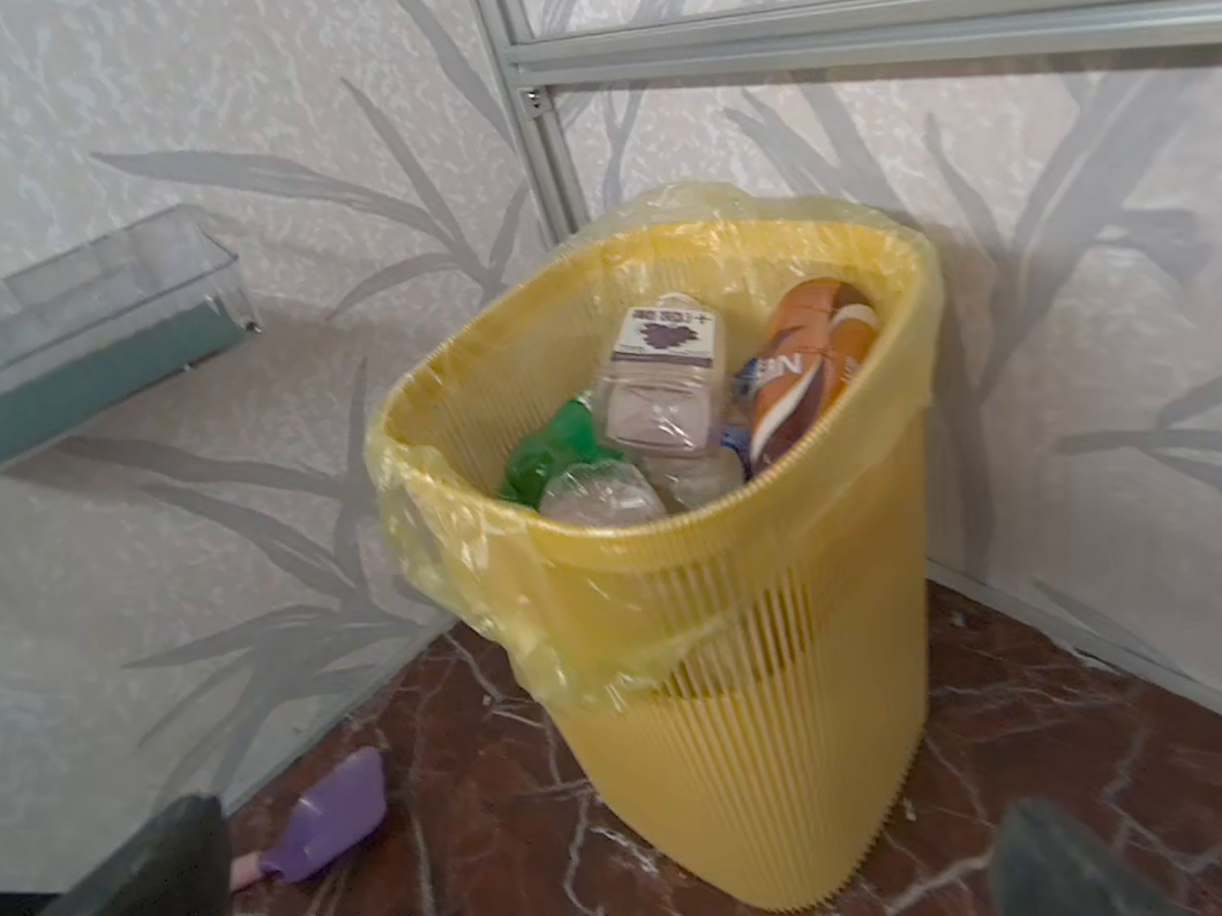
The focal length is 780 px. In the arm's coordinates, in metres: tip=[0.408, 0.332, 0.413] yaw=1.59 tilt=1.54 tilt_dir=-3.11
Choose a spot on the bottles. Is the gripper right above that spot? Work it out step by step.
Bottles: at (666, 407)
Going straight down, the gripper lands: below the image
Gap right in the image ≈ 0.001 m
Gap up in the image ≈ 0.281 m
Image right, in the arm's axes = (cos(yaw), sin(yaw)) = (cos(1.59), sin(1.59)) = (-0.019, 1.000)
Image up, in the arm's axes = (-sin(yaw), cos(yaw)) = (-1.000, -0.019)
Move = gap right * image right + gap up * image up = 0.001 * (-0.019, 1.000) + 0.281 * (-1.000, -0.019) = (-0.281, -0.004) m
Goal = tip + move = (0.408, 0.332) + (-0.281, -0.004) = (0.127, 0.328) m
Distance to move = sqrt((-0.281)^2 + (-0.004)^2) = 0.281 m
Lined up (within 0.02 m)? 0.281 >= 0.02, so no
